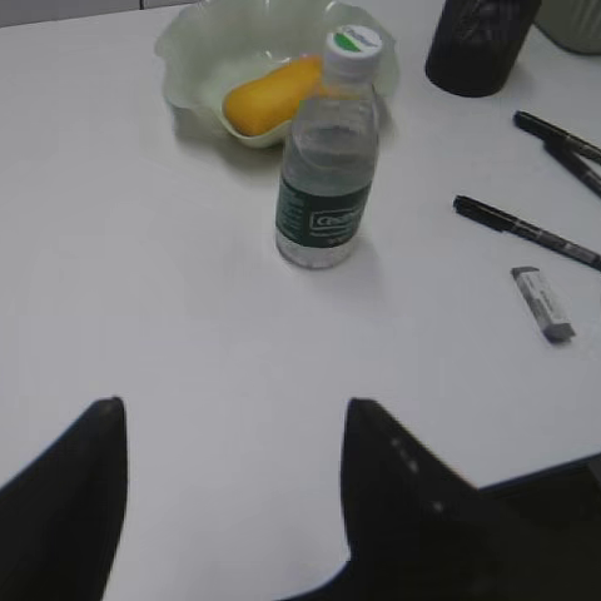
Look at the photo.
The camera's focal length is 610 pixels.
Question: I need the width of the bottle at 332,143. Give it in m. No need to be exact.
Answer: 0.06 metres

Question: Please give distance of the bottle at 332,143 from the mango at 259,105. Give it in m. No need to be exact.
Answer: 0.15 metres

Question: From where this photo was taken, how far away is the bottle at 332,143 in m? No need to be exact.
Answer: 0.37 metres

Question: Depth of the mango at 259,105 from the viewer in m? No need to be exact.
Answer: 0.50 metres

